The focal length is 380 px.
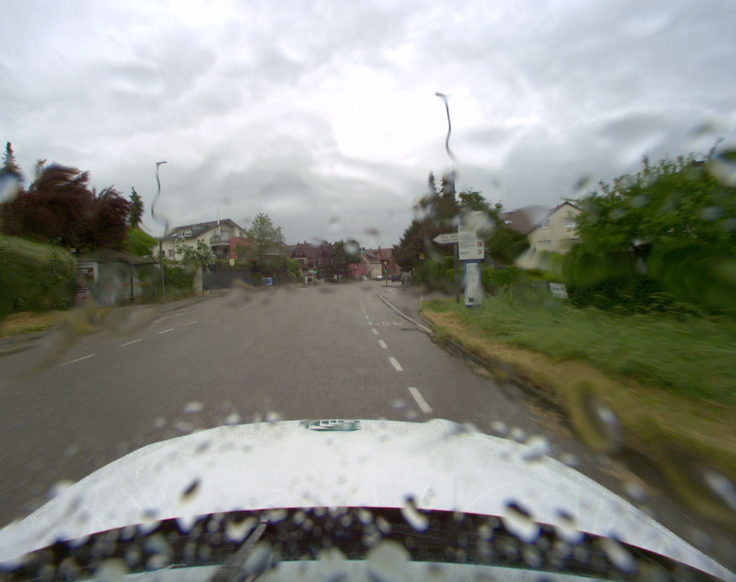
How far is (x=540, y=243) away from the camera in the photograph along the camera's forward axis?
5276 cm

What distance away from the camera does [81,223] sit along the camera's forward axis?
1619 cm

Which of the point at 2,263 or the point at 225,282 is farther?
the point at 225,282

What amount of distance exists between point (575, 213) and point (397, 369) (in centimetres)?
763

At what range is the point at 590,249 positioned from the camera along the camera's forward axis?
1014 centimetres

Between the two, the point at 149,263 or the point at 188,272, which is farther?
the point at 188,272

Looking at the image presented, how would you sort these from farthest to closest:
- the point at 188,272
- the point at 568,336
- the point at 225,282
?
the point at 225,282 > the point at 188,272 > the point at 568,336

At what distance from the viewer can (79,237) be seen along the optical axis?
54.2ft

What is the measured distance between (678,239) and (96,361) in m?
12.5

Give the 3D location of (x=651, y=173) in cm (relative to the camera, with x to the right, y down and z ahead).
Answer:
(670, -281, 991)

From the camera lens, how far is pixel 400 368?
6450 mm

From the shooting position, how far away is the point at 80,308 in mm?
15282

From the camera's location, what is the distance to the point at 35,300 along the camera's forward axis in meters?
12.9

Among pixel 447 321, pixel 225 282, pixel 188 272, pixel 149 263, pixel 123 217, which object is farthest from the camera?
pixel 225 282

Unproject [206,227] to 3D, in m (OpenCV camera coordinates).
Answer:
(-26.20, -10.07, 57.63)

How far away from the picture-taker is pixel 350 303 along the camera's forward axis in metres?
22.2

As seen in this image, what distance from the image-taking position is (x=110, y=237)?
17.7 m

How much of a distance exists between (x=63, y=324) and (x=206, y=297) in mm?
17056

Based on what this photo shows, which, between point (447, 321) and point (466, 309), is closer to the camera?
point (466, 309)

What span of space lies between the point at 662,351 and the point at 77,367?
8582 millimetres

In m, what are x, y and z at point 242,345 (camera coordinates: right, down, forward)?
(-2.97, 1.24, 8.57)

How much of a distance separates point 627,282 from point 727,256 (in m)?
2.10

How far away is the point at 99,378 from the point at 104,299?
15.8m
